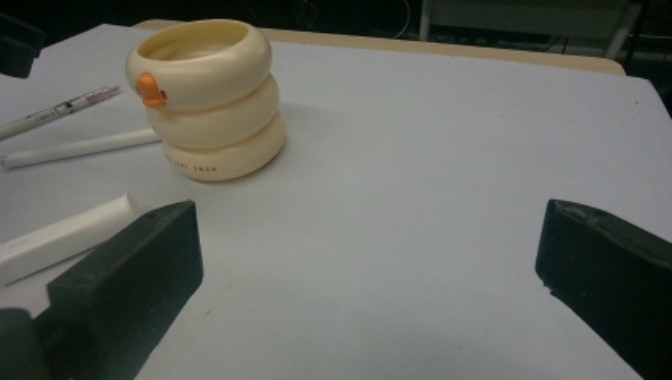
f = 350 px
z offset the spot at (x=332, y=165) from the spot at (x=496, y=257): 7 cm
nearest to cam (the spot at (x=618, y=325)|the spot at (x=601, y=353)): the spot at (x=618, y=325)
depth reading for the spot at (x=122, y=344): 6 cm
